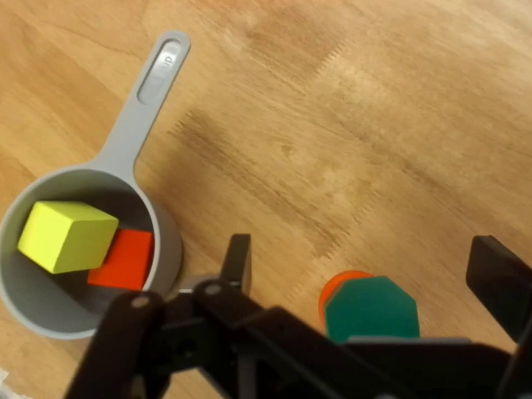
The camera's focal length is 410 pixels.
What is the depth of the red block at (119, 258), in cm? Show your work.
True size ≈ 3.2 cm
Edge pixels: (116, 287), (124, 229)
Size in pixels = √((124 − 116)² + (287 − 229)²) = 59 px
Distance from the camera = focal length × true size / size in pixels = 410 × 3.2 / 59 = 22.2 cm
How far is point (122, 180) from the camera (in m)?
0.208
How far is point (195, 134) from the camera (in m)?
0.272
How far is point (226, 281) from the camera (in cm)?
12.0
